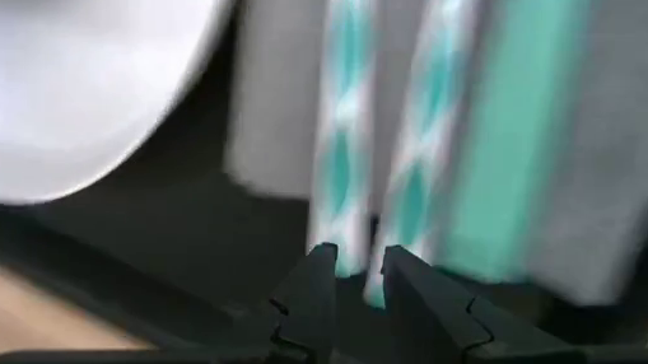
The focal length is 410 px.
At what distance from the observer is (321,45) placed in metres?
0.116

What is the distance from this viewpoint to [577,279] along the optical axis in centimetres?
9.9

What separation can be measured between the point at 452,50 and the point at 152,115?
99 mm

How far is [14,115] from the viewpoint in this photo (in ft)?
0.614

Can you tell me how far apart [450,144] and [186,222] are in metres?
0.110

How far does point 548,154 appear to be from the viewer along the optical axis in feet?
0.313

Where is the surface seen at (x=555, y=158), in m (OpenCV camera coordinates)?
(0.054, -0.005, 0.095)

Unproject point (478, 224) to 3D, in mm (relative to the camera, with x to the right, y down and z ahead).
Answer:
(40, 11, 108)

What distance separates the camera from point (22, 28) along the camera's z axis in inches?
7.02

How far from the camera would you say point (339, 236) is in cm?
12.6

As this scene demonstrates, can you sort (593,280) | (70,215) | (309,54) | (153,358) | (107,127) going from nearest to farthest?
1. (153,358)
2. (593,280)
3. (309,54)
4. (107,127)
5. (70,215)

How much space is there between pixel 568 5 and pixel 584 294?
67mm

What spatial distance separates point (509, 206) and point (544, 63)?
0.113ft

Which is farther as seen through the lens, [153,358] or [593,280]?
[593,280]

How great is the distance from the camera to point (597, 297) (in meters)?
0.097

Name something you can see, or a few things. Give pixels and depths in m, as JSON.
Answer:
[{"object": "teal handle", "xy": [346, 252], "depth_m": 0.126}, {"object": "teal handles", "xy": [349, 211], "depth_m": 0.124}]

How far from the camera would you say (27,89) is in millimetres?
184

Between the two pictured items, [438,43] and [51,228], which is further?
[51,228]
